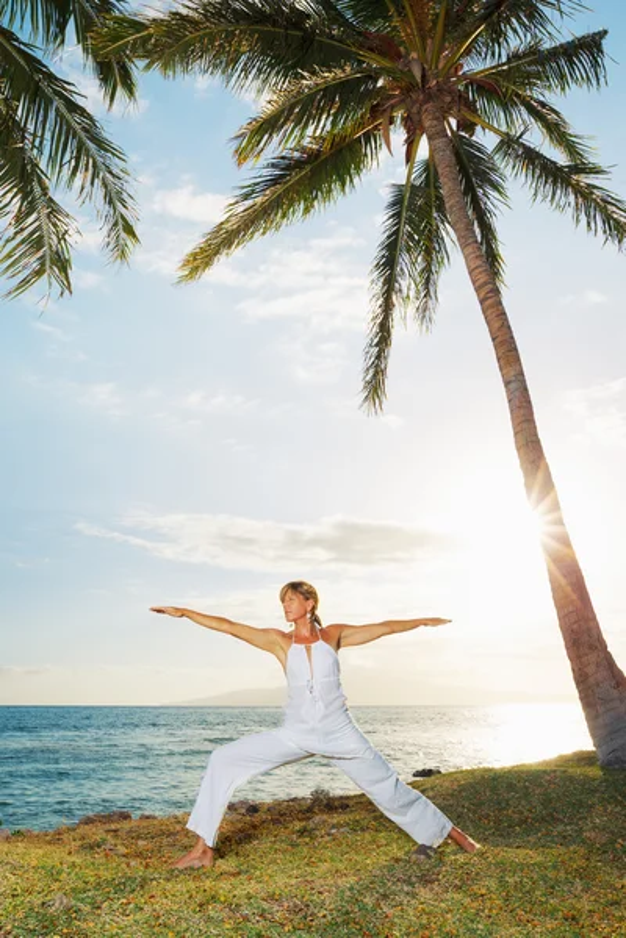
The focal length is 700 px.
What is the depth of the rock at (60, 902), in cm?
439.5
